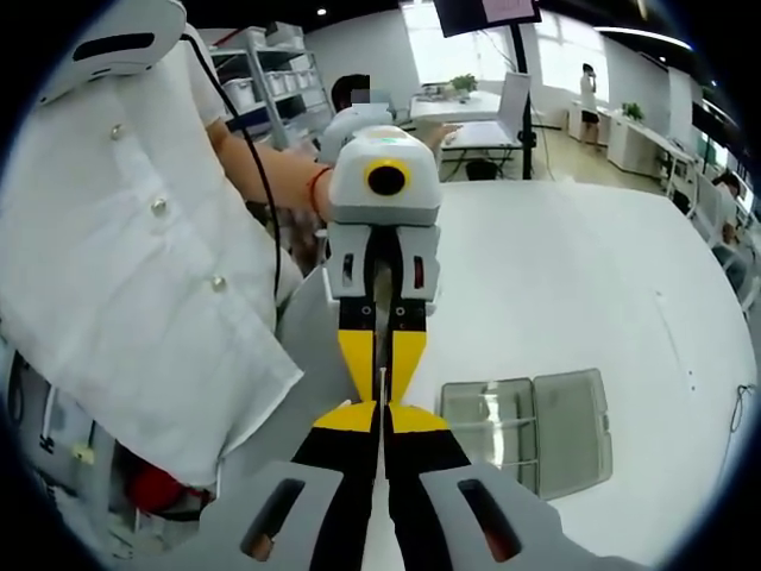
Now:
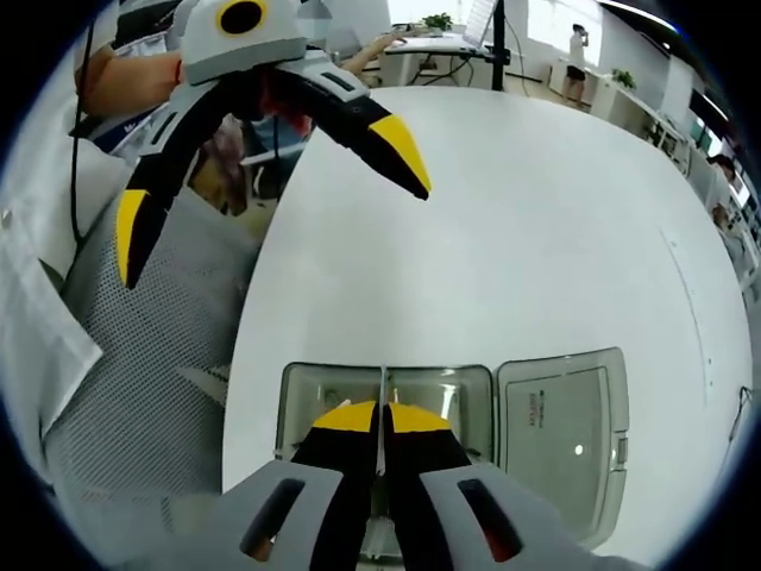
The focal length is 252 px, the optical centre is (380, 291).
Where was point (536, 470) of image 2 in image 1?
[557, 432]
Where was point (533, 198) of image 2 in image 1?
[554, 287]
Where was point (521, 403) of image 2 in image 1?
[546, 399]
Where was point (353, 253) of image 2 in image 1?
[456, 331]
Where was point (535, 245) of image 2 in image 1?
[554, 320]
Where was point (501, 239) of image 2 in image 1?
[535, 319]
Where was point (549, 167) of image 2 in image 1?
[567, 259]
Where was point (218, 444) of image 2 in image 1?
hidden
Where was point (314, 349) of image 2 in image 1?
[441, 383]
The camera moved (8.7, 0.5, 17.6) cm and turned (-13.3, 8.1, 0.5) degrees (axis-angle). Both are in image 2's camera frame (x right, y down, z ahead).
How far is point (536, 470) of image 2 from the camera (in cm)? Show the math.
Match in image 1: (557, 432)
Lens distortion: too large to triangulate
Depth by eye ≈ 10.0 cm
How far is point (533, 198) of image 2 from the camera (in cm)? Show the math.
Match in image 1: (554, 287)
Lens distortion: too large to triangulate
Depth by eye ≈ 23.5 cm
